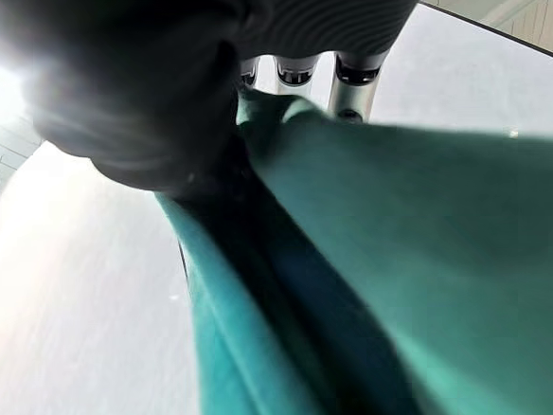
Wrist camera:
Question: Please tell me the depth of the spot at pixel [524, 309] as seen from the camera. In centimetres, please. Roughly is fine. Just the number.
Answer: 10

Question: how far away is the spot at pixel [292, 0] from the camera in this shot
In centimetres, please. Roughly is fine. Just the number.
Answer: 6

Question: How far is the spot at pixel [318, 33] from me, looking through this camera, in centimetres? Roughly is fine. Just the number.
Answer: 8

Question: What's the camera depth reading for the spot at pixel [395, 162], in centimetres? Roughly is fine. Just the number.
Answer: 10

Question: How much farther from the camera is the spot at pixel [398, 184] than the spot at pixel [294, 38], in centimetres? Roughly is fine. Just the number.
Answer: 2

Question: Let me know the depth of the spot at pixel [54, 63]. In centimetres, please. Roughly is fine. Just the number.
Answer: 5

